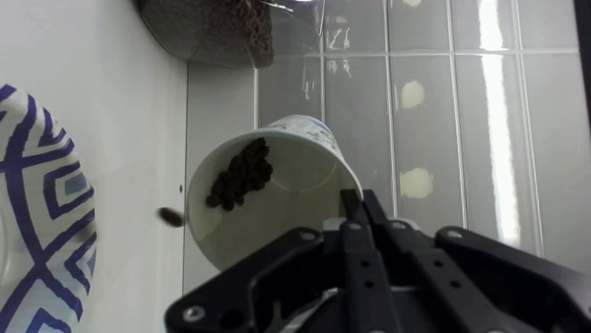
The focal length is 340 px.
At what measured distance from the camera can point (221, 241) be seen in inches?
7.18

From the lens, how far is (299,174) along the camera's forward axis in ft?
0.742

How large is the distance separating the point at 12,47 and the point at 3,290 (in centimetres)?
12.8

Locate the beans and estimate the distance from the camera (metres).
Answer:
[242, 174], 0.199 metres

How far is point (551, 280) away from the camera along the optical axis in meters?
0.096

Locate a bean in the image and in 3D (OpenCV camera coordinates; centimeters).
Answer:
(171,217), at (-15.6, 5.9, 41.6)

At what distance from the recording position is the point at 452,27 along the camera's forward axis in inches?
20.45

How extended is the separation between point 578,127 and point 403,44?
28.9cm

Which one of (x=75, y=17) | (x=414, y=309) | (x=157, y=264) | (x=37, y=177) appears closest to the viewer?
(x=414, y=309)

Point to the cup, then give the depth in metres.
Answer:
(296, 203), 0.225 metres

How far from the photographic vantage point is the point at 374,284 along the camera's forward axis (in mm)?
89

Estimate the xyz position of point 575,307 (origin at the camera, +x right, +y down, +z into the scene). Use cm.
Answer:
(7.2, 3.6, 8.8)

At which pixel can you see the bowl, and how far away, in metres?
(46, 208), 0.182 metres

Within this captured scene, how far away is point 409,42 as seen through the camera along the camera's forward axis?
1.699 ft

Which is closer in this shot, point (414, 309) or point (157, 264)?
point (414, 309)

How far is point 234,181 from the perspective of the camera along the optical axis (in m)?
0.194

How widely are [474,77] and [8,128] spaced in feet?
1.803

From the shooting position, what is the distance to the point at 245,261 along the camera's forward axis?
106 mm

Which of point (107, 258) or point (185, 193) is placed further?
point (185, 193)

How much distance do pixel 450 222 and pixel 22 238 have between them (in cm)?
48.9

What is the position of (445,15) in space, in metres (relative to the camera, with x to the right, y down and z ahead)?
(0.226, -0.236, 0.521)
